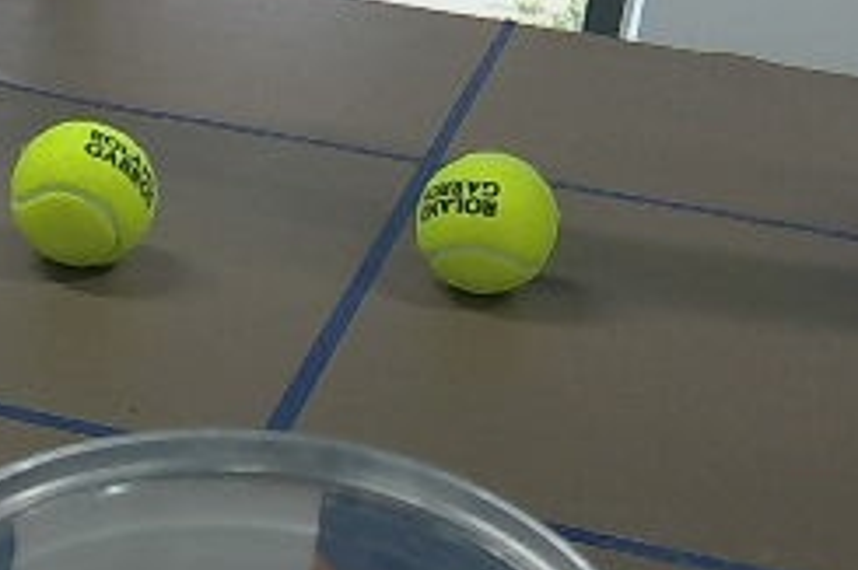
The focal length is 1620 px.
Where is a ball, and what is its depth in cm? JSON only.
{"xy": [82, 190], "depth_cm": 74.3}
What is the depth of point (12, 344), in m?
0.694
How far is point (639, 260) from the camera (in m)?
0.861
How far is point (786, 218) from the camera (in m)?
0.951
